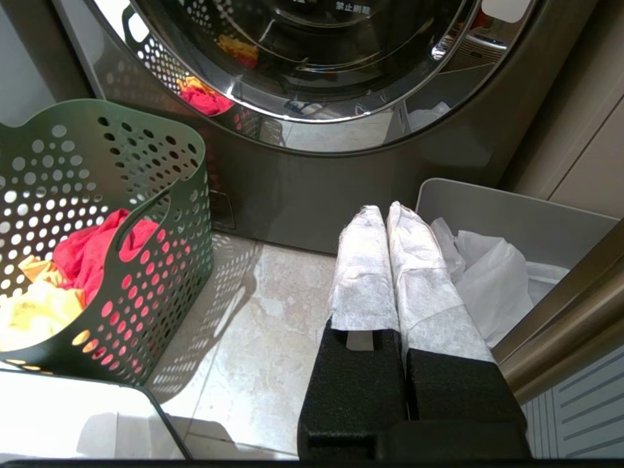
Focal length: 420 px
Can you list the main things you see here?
Washing machine, laundry basket, clothes, lined bin, tiled floor
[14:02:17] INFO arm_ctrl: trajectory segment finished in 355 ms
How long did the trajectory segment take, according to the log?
355 ms
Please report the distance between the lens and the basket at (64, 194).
74.2 centimeters
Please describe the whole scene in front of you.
I'm looking down at a tiled floor in front of a dark front-loading machine with a round glass door. A green basket with red and yellow fabric is on the left, and a grey bin with a white liner is on the right. My two gripper fingers, wrapped in a whitish covering, point towards the machine.
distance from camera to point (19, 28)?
64.3 centimeters
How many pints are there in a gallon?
8 pints
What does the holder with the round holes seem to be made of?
Plastic
